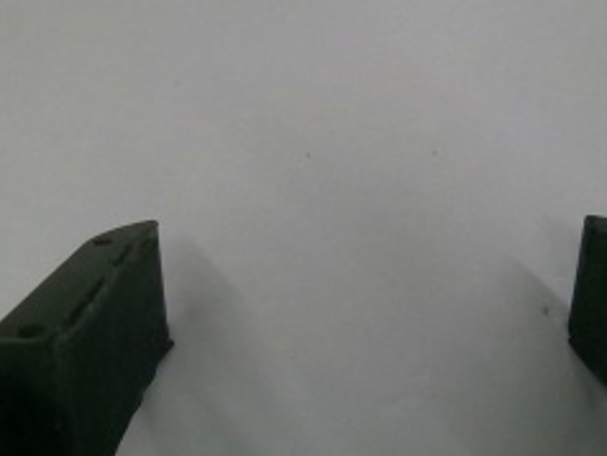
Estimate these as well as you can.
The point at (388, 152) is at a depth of twelve centimetres.
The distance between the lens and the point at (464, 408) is ten centimetres.
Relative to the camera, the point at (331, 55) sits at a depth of thirteen centimetres.
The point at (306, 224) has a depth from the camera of eleven centimetres.
